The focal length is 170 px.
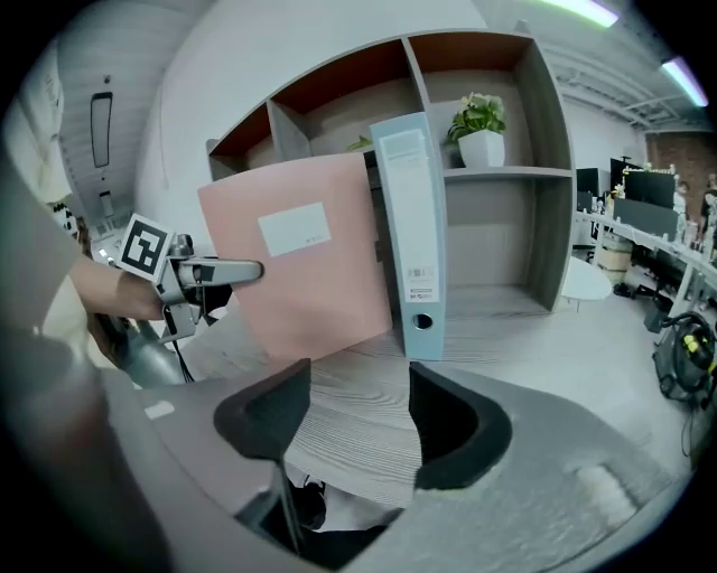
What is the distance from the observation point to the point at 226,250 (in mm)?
184

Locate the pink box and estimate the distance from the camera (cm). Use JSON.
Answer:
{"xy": [297, 263], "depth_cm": 22.6}

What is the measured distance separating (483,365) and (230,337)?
1.928 feet

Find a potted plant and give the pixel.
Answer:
[482,119]

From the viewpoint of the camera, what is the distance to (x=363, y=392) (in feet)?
0.72

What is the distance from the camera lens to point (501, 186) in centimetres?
28.8

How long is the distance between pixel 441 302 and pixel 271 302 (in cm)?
23.3

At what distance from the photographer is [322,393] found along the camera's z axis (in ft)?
0.75

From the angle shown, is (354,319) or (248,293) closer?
(248,293)

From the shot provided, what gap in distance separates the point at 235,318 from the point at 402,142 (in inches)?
25.22

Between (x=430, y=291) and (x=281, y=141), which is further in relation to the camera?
(x=281, y=141)

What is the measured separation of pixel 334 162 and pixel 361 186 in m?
0.05

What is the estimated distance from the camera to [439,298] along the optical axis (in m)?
0.20

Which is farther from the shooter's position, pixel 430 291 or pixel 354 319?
pixel 354 319

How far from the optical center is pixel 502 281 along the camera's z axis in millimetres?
376

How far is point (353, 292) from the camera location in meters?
0.27

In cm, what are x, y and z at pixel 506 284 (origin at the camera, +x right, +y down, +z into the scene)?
(40.2, 1.1, 37.2)

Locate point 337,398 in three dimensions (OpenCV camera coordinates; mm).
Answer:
(-30, 173, 216)

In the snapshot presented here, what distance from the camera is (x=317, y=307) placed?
10.20 inches
